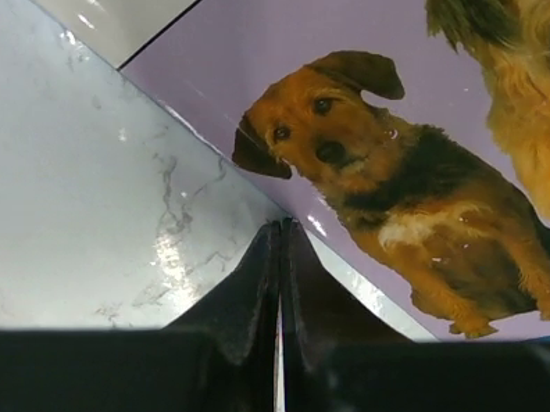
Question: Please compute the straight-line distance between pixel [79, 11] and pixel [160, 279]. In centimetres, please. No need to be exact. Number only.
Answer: 8

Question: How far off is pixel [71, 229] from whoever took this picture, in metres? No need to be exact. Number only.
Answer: 0.14

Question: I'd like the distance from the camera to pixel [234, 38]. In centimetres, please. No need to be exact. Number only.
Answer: 11

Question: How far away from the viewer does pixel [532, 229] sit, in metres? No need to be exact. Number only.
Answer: 0.15

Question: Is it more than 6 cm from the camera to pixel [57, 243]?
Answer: yes

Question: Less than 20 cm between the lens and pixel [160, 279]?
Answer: yes

